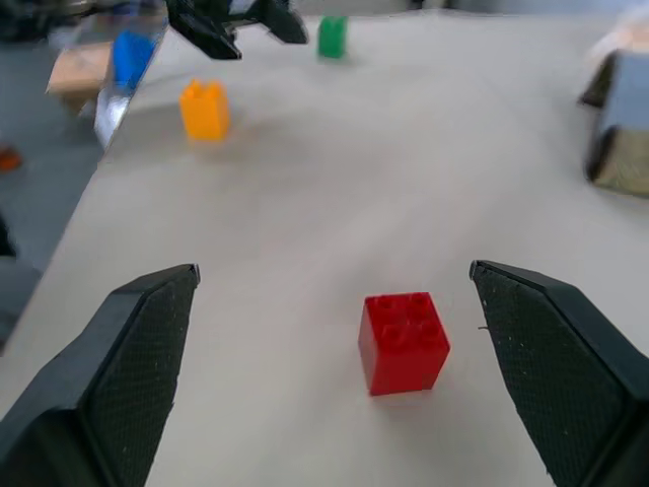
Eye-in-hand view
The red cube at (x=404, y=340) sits one hundred sixty-nine millimetres from the camera.
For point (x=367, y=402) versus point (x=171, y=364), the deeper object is point (x=367, y=402).
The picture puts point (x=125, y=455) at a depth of sixty-two millimetres.
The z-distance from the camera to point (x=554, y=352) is seventy millimetres.
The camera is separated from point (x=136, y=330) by sixty-seven millimetres.
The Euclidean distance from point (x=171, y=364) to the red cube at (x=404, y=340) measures one hundred ten millimetres.
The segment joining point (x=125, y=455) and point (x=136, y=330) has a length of nineteen millimetres.
